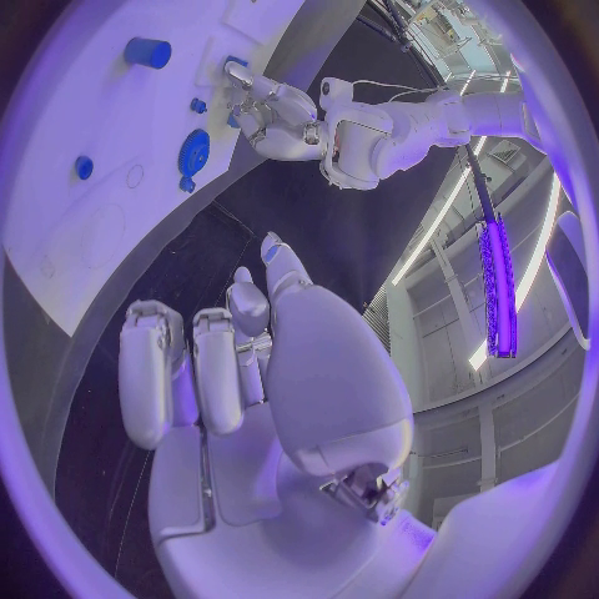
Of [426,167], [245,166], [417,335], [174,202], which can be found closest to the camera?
[174,202]

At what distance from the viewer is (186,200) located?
0.257 meters

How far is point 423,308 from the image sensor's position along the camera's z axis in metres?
2.460

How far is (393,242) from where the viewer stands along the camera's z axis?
1.143m

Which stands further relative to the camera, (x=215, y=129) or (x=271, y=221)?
(x=271, y=221)

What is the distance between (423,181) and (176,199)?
1470mm

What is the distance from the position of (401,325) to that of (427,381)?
949 millimetres

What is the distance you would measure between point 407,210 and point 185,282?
4.811 ft

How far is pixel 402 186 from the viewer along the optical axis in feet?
3.106

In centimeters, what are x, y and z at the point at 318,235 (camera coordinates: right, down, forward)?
(16.3, -33.7, 108.0)

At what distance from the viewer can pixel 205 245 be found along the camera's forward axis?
74.2 cm

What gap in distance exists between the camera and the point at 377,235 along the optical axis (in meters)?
1.112

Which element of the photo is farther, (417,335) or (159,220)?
(417,335)

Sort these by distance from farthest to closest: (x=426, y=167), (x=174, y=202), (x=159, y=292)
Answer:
(x=426, y=167) > (x=159, y=292) > (x=174, y=202)

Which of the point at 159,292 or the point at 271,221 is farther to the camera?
the point at 271,221

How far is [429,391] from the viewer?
73.17 inches

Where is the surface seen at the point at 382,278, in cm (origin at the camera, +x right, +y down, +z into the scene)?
(72.8, -13.2, 128.0)

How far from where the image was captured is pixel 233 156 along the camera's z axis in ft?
1.101

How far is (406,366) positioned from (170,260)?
2.302 m

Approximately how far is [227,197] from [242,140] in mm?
560

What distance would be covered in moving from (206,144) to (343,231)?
102.8cm

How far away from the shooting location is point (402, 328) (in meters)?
1.949

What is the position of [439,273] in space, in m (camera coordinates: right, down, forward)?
(2.526, -0.347, 2.274)
